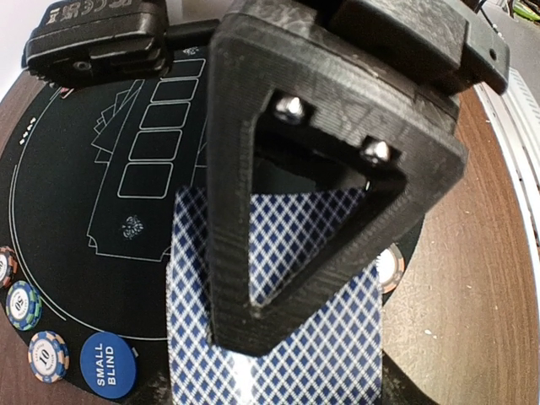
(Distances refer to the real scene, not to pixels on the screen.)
Between the spot at pixel (x=126, y=323) and the spot at pixel (x=84, y=349), the distance is 4 centimetres.
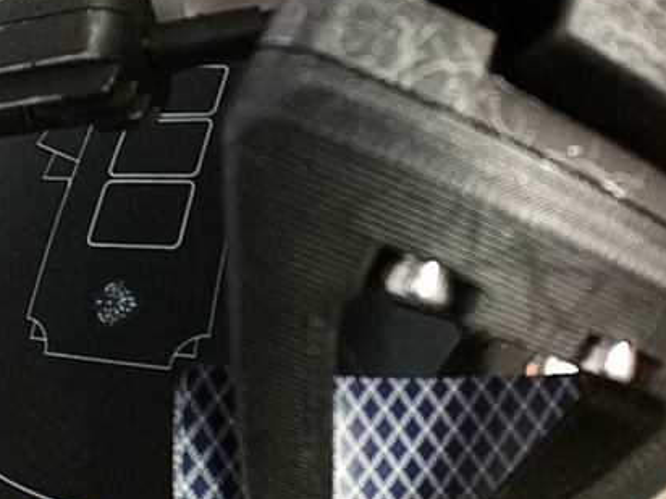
Between the spot at pixel (x=37, y=272) and the spot at pixel (x=519, y=126), the distance is 23 centimetres.
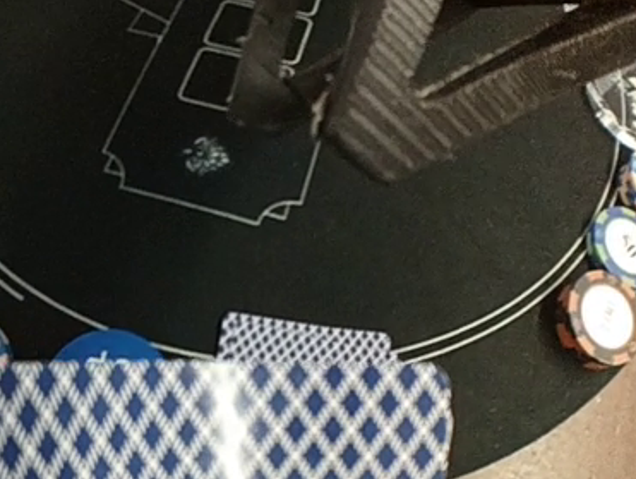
Between the spot at pixel (x=280, y=280) and the spot at pixel (x=283, y=196), the distance is 4 centimetres.
